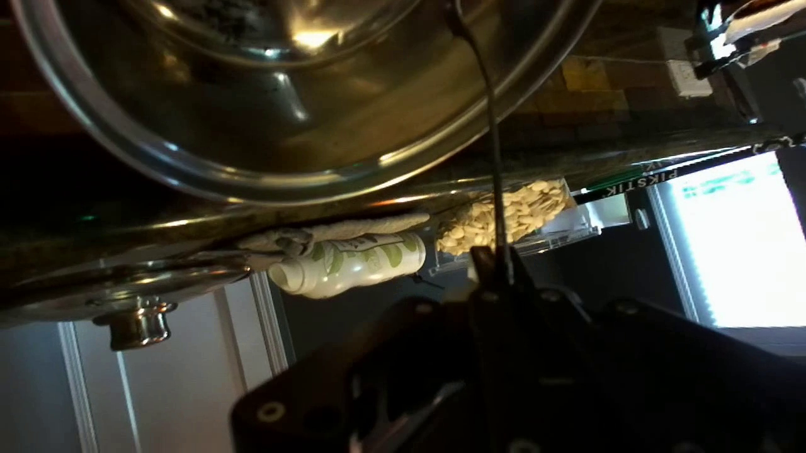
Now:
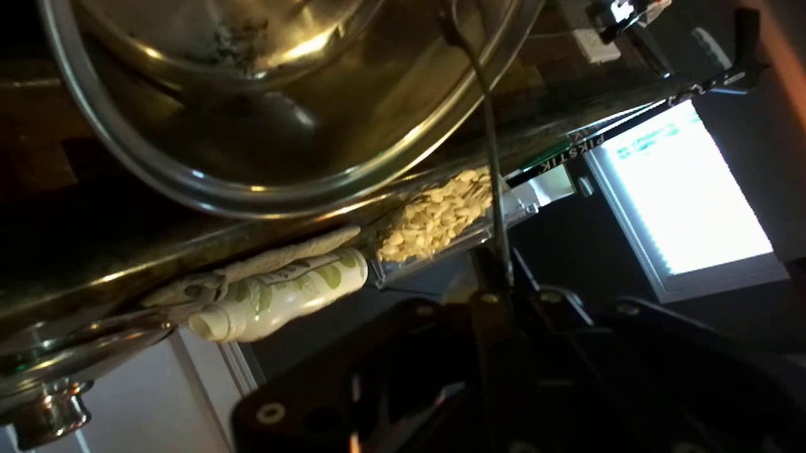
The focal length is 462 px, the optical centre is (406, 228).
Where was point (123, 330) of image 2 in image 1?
[212, 265]
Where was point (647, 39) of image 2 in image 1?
[740, 82]
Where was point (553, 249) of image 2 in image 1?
[594, 276]
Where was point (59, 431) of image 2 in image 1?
[144, 341]
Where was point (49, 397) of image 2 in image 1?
[141, 310]
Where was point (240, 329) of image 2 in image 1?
[311, 285]
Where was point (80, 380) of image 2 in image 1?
[167, 301]
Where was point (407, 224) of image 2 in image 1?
[470, 221]
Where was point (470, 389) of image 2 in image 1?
on the gripper
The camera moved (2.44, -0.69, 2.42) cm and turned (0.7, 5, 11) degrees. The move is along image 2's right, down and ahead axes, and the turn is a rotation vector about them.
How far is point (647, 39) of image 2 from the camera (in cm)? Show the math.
Match in image 1: (740, 82)
Lens distortion: small
Corrected for the turn = (740, 82) rotated by (-0.7, -5, -11) degrees = (650, 42)
Shift in x = 650 - 647 = 3 px, too small to triangulate
Depth by eye ≈ 91.0 cm
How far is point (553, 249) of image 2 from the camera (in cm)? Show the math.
Match in image 1: (594, 276)
Lens distortion: small
Corrected for the turn = (594, 276) rotated by (-0.7, -5, -11) degrees = (555, 248)
Shift in x = 555 - 553 = 2 px, too small to triangulate
Depth by eye ≈ 321.2 cm
